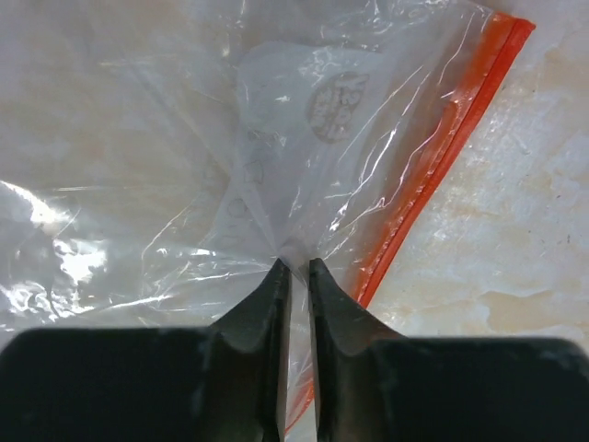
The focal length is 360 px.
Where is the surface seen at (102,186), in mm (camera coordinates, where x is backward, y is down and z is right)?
(-158, -16, -87)

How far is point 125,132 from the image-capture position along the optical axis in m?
0.145

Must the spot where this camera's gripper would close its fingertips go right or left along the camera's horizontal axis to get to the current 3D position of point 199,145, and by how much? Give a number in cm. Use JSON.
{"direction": "left", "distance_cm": 4.1}

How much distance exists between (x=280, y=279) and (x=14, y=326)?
0.576 ft

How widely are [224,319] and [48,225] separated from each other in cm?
13.4

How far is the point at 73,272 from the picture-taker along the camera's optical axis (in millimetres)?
181

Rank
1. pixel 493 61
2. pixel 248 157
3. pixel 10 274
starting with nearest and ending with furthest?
pixel 493 61 < pixel 248 157 < pixel 10 274

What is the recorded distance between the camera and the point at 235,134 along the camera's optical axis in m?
0.139

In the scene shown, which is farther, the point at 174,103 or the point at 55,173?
the point at 55,173

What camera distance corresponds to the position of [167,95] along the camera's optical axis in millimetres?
136

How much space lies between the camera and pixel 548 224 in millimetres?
146

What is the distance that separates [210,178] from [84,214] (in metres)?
0.067

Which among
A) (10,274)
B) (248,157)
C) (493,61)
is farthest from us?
(10,274)

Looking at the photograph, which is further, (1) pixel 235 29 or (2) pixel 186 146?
(2) pixel 186 146

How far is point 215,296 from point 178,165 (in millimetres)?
69

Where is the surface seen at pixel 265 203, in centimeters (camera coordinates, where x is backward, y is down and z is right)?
(-15.1, -0.8, -1.4)

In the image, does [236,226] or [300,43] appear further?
[236,226]

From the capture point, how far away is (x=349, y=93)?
0.128m

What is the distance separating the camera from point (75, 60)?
13.3cm

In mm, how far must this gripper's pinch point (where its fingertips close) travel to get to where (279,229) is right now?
20

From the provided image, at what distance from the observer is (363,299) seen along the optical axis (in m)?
0.173

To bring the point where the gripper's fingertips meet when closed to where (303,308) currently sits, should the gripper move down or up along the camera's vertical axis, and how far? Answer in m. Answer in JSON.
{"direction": "down", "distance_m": 0.024}

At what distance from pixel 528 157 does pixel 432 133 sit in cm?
3.8

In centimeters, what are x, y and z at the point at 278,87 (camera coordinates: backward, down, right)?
(-12.9, -4.8, -0.7)

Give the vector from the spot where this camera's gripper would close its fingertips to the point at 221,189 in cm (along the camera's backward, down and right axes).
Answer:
(-0.2, -3.3, -3.4)

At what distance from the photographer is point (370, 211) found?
0.149 m

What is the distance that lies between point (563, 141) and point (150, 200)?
16.6 centimetres
